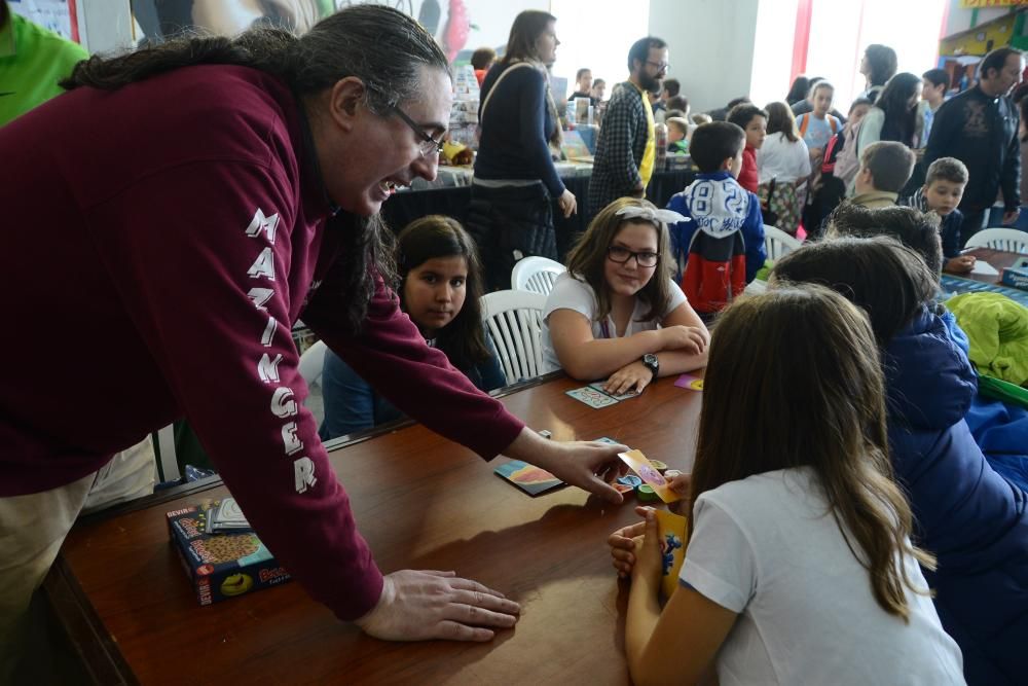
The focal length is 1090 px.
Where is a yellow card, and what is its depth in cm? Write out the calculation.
Position in the image: (671, 548)
Endpoints: (668, 598), (671, 512)
Span in pixels = √((671 − 668)² + (598 − 512)²) = 86 px
True span ≈ 11.6 cm
Depth = focal length × true span ÷ span in pixels = 1090 × 11.6 ÷ 86 = 147.0 cm
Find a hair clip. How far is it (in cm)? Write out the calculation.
Position in the image: (652, 215)
Endpoints: (617, 211), (691, 219)
Span in pixels = √((691 − 617)² + (219 − 211)²) = 74 px
True span ≈ 16.3 cm
Depth = focal length × true span ÷ span in pixels = 1090 × 16.3 ÷ 74 = 240.1 cm
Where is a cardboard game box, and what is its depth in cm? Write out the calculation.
Position in the image: (221, 556)
Endpoints: (166, 515), (273, 585)
Span in pixels = √((273 − 166)² + (585 − 515)²) = 128 px
True span ≈ 17.3 cm
Depth = focal length × true span ÷ span in pixels = 1090 × 17.3 ÷ 128 = 147.3 cm
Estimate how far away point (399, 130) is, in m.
1.42
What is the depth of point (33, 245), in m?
1.31
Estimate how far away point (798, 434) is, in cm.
136.6
